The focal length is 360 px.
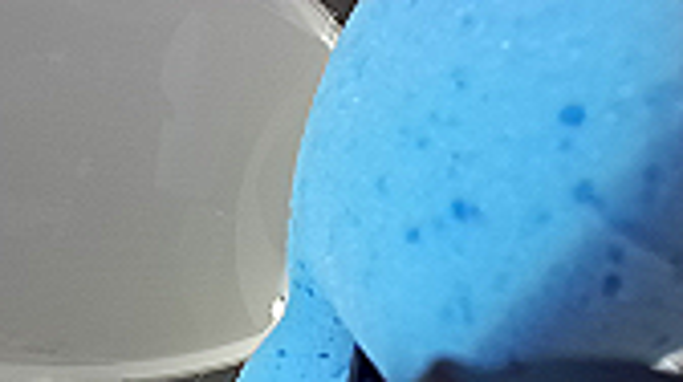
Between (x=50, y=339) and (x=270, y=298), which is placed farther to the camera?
(x=270, y=298)

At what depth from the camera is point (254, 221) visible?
0.335m

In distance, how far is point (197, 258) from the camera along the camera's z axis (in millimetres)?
321

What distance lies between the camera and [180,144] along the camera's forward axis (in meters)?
0.281

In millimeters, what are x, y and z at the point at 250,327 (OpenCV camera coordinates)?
(-83, 136, 362)

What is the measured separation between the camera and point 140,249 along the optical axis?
298mm

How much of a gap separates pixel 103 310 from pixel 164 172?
131mm

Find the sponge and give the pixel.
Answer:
[489, 176]

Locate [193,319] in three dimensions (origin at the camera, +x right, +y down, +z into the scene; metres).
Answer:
(-0.131, 0.118, 0.334)

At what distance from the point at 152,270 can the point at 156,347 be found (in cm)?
7.7

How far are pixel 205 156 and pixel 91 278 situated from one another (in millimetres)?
135

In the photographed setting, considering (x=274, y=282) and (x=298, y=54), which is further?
(x=274, y=282)

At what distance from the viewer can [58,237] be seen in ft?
0.876

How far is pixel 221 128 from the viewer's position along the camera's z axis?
0.954 ft

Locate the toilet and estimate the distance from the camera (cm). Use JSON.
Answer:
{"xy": [123, 176], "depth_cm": 27.3}

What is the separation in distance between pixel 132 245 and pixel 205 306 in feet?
0.295

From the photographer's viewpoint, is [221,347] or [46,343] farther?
[221,347]

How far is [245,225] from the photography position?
1.089ft

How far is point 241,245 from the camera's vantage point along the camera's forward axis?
1.105 ft
